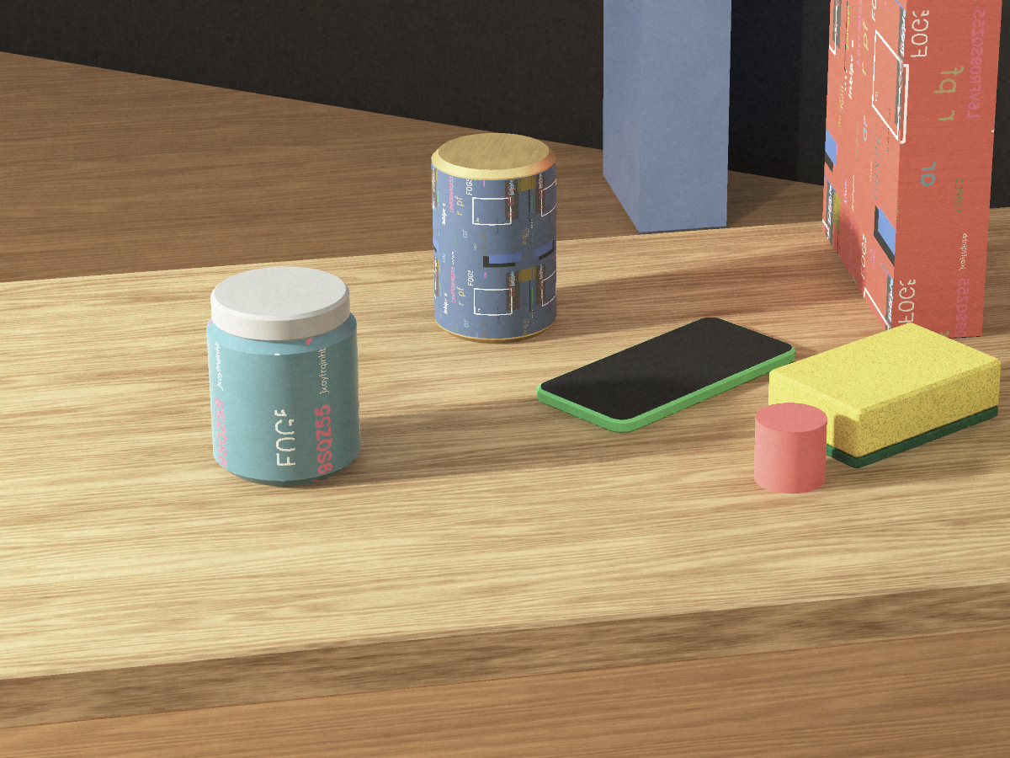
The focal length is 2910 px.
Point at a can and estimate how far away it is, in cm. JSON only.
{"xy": [494, 237], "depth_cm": 171.1}
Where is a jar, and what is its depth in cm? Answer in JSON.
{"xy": [284, 376], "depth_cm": 153.4}
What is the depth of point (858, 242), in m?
1.808
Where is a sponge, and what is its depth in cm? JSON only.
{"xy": [891, 392], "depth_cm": 158.7}
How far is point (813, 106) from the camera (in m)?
4.181
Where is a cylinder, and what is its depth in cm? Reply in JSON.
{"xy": [790, 447], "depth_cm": 154.1}
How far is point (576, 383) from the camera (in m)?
1.667
